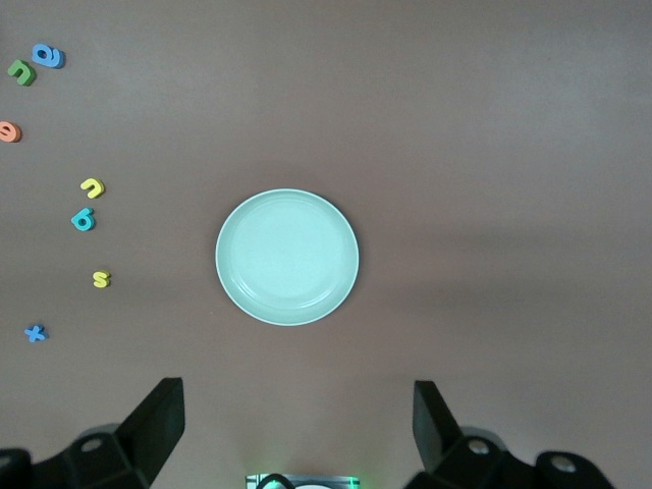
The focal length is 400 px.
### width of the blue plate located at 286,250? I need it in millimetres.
198 mm

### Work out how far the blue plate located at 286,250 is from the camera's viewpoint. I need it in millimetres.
568 mm

